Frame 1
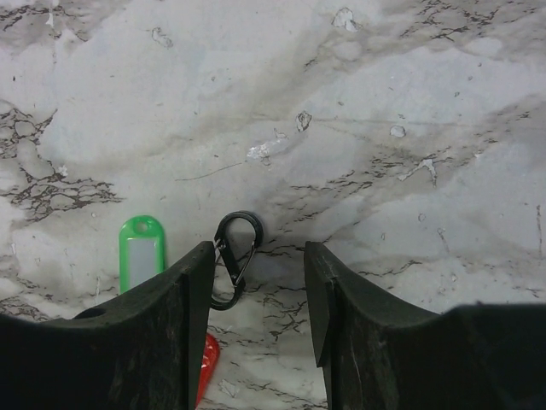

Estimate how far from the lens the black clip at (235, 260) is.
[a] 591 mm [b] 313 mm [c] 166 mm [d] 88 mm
c
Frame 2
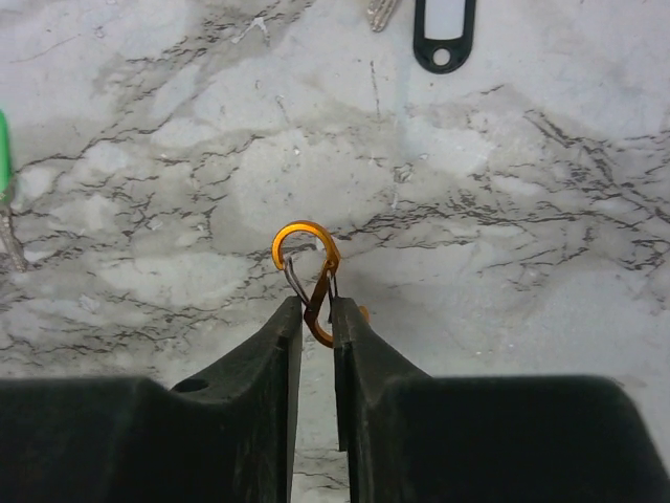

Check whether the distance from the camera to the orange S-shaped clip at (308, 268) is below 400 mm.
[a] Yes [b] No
a
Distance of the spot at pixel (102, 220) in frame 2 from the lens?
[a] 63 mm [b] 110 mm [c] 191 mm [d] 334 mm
c
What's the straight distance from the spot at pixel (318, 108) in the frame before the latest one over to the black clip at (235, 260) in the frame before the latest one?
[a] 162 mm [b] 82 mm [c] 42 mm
b
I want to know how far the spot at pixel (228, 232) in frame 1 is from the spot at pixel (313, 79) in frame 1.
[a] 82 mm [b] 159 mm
a
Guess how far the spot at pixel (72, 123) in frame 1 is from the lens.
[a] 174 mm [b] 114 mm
a
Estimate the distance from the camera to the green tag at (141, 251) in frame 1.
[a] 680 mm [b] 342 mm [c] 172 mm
c
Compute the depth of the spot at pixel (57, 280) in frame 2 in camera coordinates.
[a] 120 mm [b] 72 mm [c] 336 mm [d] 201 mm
d
